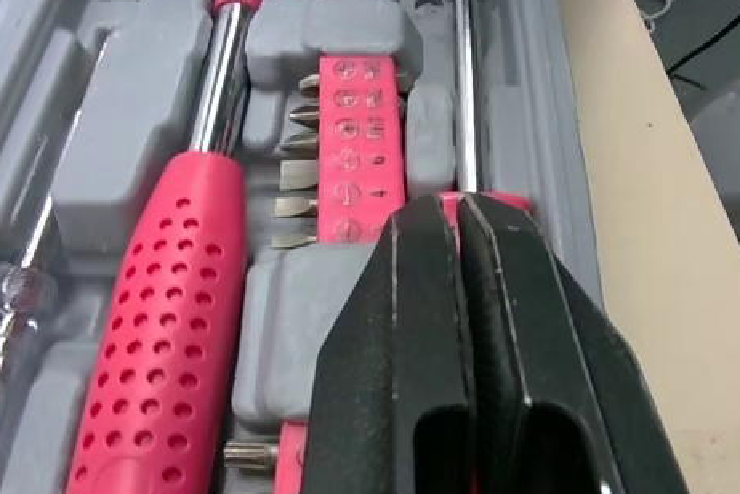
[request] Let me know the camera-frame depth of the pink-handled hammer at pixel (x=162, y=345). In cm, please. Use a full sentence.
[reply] The estimated depth of the pink-handled hammer at pixel (x=162, y=345) from the camera is 9.9cm.
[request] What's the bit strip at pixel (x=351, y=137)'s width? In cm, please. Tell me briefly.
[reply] The width of the bit strip at pixel (x=351, y=137) is 1.6cm.
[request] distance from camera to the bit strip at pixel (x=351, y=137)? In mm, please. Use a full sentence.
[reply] Along the camera's viewing axis, the bit strip at pixel (x=351, y=137) is 120mm out.
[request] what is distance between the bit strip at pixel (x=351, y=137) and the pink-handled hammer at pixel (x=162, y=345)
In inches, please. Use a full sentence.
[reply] Going straight from the bit strip at pixel (x=351, y=137) to the pink-handled hammer at pixel (x=162, y=345) covers 2.0in.
